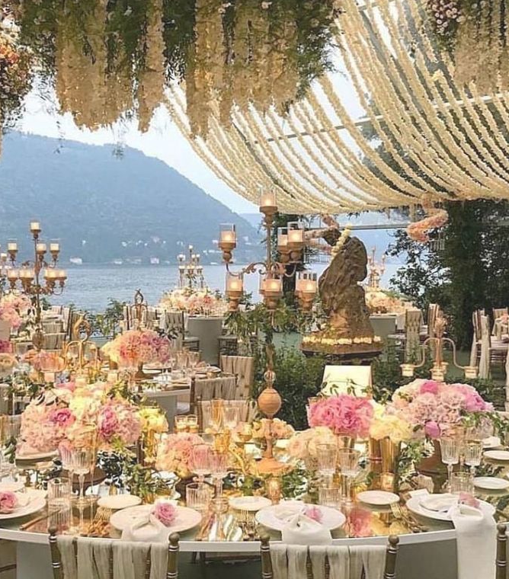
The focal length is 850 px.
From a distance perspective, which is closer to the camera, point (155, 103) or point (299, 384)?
point (155, 103)

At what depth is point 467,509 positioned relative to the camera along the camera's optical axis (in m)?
2.99

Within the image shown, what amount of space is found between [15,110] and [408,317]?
7.42 meters

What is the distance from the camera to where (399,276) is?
16680mm

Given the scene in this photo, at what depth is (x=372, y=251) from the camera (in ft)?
53.8

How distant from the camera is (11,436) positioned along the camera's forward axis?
12.0ft

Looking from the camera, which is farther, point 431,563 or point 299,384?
point 299,384

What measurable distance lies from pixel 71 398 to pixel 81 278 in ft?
38.3

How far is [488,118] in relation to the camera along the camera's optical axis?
33.3 ft

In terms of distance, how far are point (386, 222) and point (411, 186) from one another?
179 inches

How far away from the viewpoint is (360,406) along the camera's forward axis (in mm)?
3417

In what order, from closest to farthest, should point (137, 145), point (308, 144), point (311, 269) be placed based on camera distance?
point (137, 145) < point (308, 144) < point (311, 269)

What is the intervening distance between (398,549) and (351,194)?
968cm

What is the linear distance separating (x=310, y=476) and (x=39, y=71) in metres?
2.11

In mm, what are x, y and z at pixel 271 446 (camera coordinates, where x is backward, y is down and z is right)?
(-3671, 680, 74)

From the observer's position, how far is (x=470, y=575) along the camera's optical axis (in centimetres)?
287

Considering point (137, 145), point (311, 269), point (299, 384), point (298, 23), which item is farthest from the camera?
point (311, 269)

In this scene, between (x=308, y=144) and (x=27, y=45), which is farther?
(x=308, y=144)

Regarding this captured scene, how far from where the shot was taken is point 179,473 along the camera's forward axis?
3369mm

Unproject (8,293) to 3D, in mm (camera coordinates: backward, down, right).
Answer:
(-12199, 61, -3538)

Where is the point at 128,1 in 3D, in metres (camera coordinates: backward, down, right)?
(-3.17, -1.07, -0.47)

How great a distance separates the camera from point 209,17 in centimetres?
326

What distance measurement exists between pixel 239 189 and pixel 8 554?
8.73 meters
